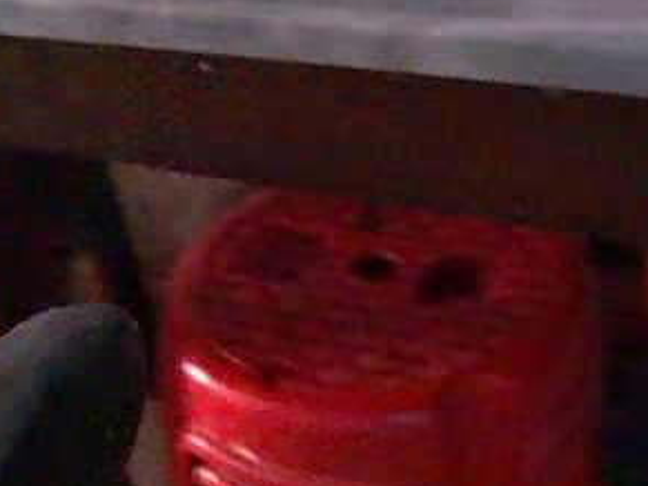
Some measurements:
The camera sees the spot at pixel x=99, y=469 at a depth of 87 mm.
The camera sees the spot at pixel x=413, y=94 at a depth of 301 mm.
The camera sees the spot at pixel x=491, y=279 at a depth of 562 mm.
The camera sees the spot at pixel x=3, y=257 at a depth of 509 mm.
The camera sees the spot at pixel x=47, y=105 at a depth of 401 mm.
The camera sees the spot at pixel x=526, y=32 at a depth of 258 mm.
